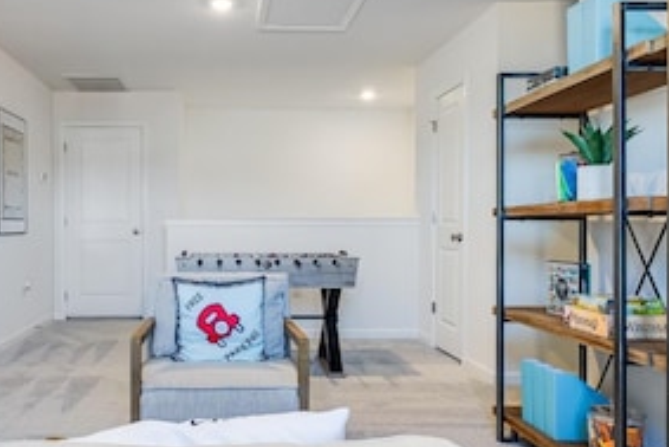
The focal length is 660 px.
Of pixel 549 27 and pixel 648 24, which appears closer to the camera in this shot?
pixel 648 24

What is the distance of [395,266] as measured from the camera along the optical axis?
19.4ft

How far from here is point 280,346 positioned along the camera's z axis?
9.70 feet

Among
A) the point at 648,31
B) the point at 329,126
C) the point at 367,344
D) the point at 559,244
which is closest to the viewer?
the point at 648,31

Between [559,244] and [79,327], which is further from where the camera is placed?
[79,327]

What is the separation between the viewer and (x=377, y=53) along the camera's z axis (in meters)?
5.33

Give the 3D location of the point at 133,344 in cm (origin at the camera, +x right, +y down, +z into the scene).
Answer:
(-82, 49, 257)

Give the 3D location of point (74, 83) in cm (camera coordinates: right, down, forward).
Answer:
(-248, -132, 602)

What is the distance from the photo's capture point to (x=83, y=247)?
632cm

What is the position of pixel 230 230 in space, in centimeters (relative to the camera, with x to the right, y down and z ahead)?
(-95, 7, 579)

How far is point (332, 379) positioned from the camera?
417 centimetres

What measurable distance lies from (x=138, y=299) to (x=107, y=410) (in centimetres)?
322

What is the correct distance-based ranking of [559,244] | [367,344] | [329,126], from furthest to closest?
[329,126], [367,344], [559,244]

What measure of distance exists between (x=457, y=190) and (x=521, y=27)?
1.20m

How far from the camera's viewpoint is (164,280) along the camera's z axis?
2.95m

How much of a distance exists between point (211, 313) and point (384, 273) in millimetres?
3143

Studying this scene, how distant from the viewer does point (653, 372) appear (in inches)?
112

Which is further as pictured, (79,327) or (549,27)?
(79,327)

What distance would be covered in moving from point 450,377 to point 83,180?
402cm

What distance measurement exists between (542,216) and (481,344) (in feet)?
5.54

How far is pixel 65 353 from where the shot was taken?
4.64 m

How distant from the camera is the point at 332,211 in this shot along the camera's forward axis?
767 centimetres

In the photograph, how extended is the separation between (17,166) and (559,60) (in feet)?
13.1
